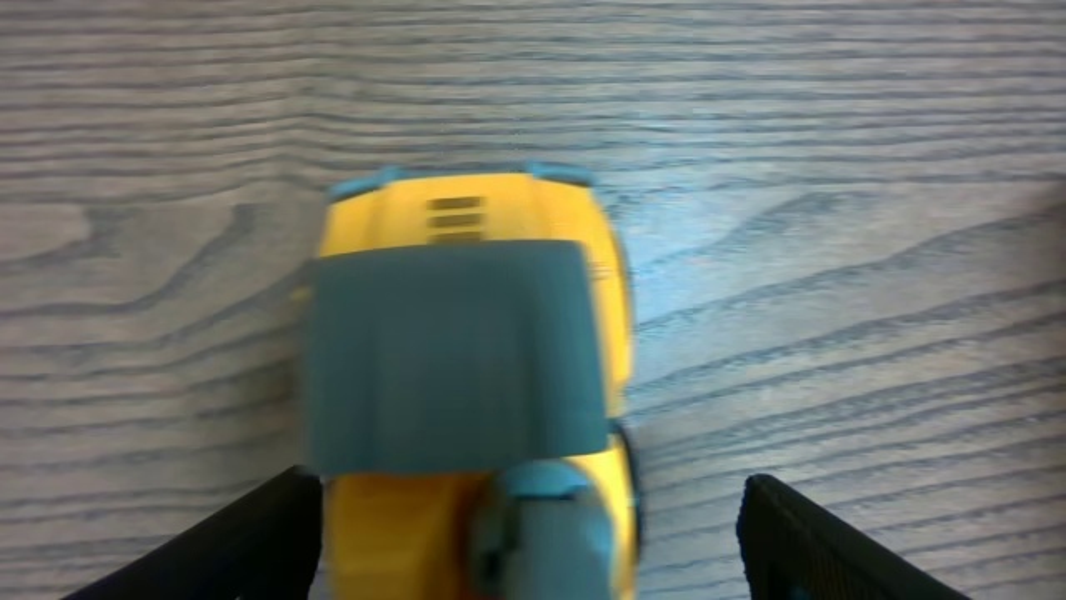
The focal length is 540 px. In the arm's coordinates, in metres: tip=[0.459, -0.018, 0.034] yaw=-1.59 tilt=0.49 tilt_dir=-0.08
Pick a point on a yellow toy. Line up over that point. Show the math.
Yellow toy: pixel (472, 344)
Going straight down, the gripper lands at: (530, 493)
Gap right in the picture ≈ -0.009 m
Gap up in the picture ≈ 0.028 m
Picture right, in the arm's axes = (cos(yaw), sin(yaw)) = (cos(-1.59), sin(-1.59)) = (-0.019, -1.000)
Picture up, in the arm's axes = (-sin(yaw), cos(yaw)) = (1.000, -0.019)
Move = gap right × picture right + gap up × picture up = -0.009 × (-0.019, -1.000) + 0.028 × (1.000, -0.019) = (0.028, 0.008) m
New position = tip + move = (0.459, -0.018) + (0.028, 0.008) = (0.487, -0.010) m
Distance to move = √(0.028² + 0.008²) = 0.029 m
Lined up before the move (within 0.02 m)? 0.029 ≥ 0.02, so no
